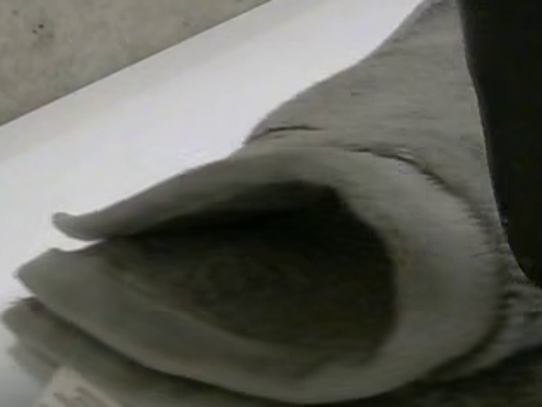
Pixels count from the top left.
Input: Depth estimate for the surface at (67, 28), please. (Unit: cm) Round it.
Output: 71 cm.
Input: I'd like the distance from the camera to the surface at (206, 40). (Unit: cm) Round it.
Output: 79 cm.
Input: camera to the surface at (147, 52) distance pls
(Unit: cm) Round it.
Output: 78 cm.
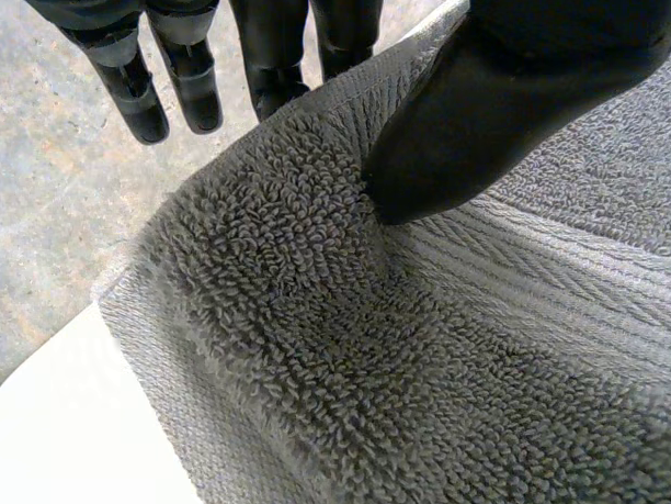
Input: Depth estimate for the surface at (64, 376), please. (Unit: cm) Round it.
Output: 42 cm.
Input: I'd like the distance from the camera to the surface at (116, 198). (Unit: cm) Round it.
Output: 53 cm.
Input: camera to the surface at (37, 46) distance pls
(Unit: cm) Round it.
Output: 46 cm.
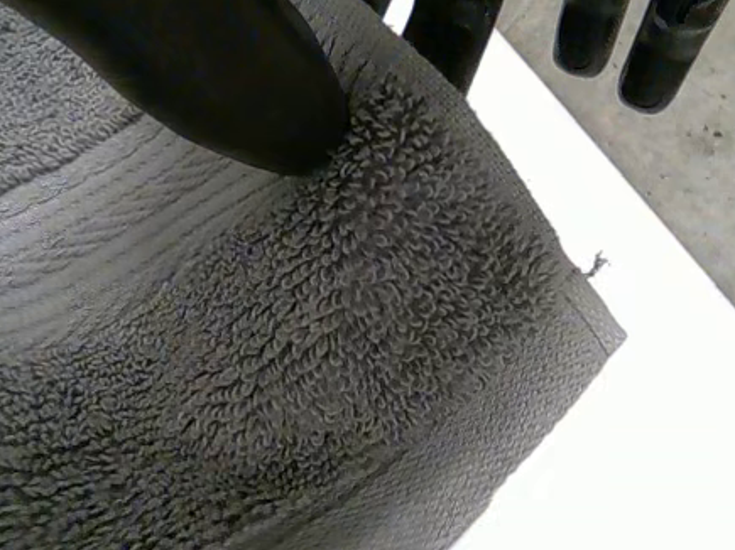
Input: Depth estimate for the surface at (725, 279), please. (Unit: cm) Round it.
Output: 53 cm.
Input: I'd like the distance from the camera to the surface at (629, 405). (Unit: cm) Round it.
Output: 39 cm.
Input: camera to the surface at (614, 532) distance pls
(Unit: cm) Round it.
Output: 34 cm.
